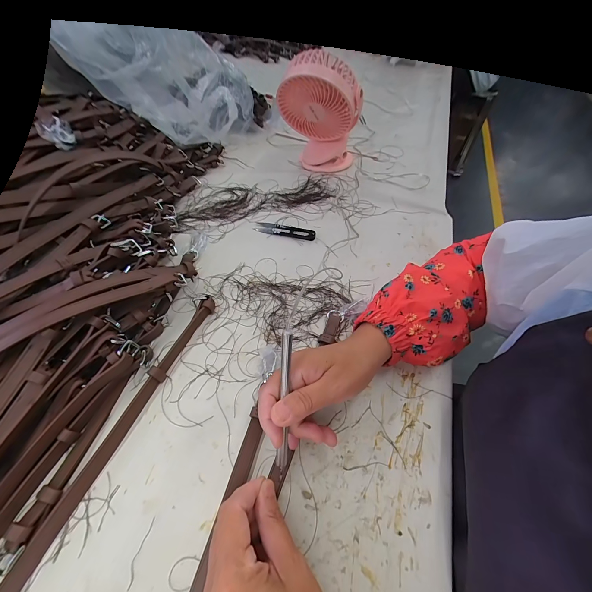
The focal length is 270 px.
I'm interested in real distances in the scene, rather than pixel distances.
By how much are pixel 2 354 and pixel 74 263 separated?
11.0 cm

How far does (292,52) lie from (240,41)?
6.84 inches

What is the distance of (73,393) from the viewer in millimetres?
265

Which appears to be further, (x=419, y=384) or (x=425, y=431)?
(x=419, y=384)

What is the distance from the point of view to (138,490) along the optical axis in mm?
249

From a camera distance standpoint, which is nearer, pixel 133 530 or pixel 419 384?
pixel 133 530

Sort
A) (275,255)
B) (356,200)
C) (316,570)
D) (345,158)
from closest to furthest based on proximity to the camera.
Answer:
(316,570), (275,255), (356,200), (345,158)

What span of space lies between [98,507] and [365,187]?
567 mm

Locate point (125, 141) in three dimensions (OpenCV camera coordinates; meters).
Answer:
(-0.274, -0.249, 0.441)

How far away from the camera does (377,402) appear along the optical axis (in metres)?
0.30

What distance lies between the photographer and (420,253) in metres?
0.44

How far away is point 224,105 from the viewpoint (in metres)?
0.51

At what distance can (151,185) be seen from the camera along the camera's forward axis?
422 mm

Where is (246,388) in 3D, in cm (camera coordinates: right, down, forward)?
(-5.5, 10.4, 30.6)

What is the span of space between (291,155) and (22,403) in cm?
56.3

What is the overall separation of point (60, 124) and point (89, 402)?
0.39m

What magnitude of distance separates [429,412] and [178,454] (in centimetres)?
26.1

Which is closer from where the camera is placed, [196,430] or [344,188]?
[196,430]

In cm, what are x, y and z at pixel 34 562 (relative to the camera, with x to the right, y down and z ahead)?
(-20.6, 20.9, 21.6)

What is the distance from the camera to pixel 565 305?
0.21 meters

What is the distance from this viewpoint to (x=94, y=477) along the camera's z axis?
0.828 feet

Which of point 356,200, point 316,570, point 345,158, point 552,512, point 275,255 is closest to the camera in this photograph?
point 552,512

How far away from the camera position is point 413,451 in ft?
0.89
